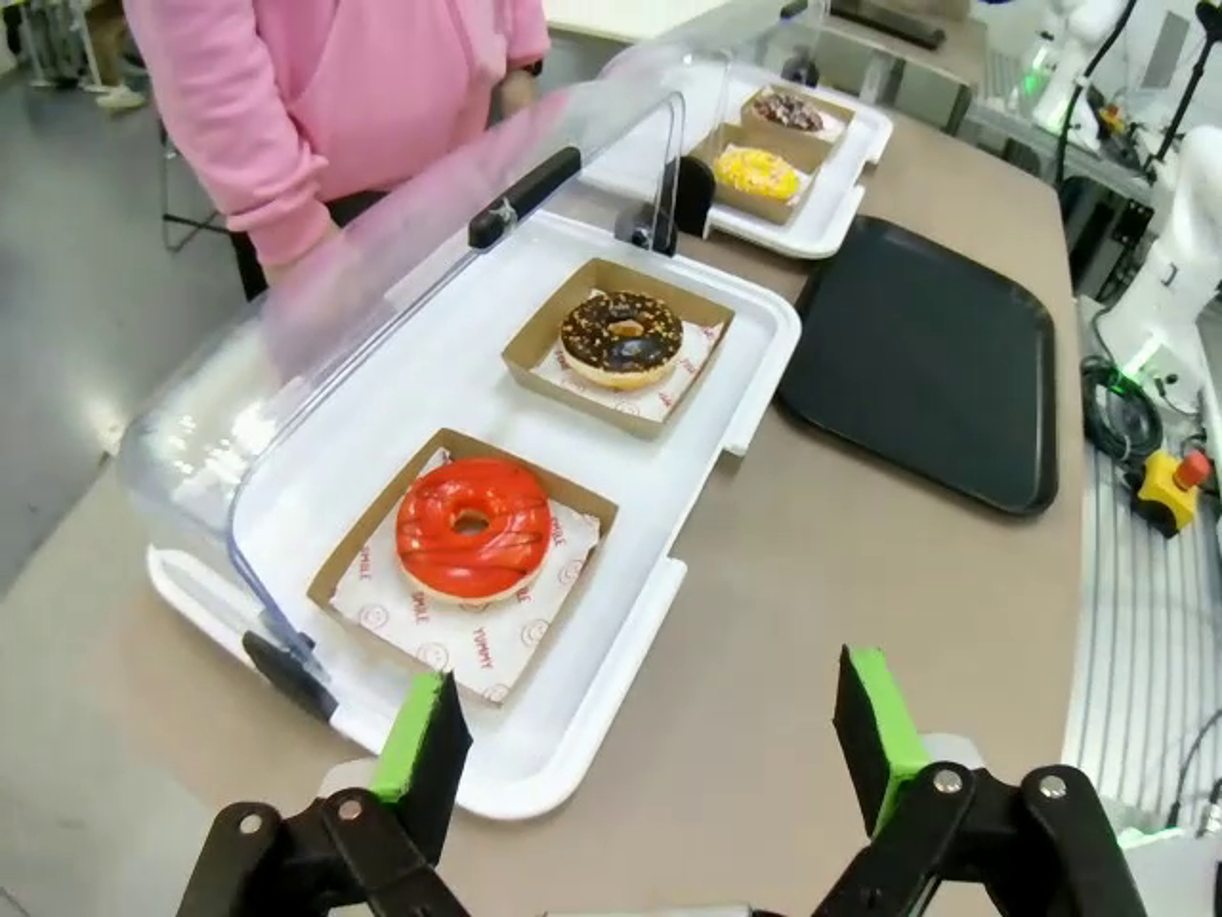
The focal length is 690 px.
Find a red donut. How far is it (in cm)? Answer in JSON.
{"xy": [472, 530], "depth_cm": 40.2}
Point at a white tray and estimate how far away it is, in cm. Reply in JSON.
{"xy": [816, 230], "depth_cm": 64.9}
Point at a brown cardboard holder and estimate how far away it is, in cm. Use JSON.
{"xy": [531, 342], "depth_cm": 50.5}
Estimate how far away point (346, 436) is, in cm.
46.6
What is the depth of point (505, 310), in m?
0.56
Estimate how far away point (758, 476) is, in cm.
48.3
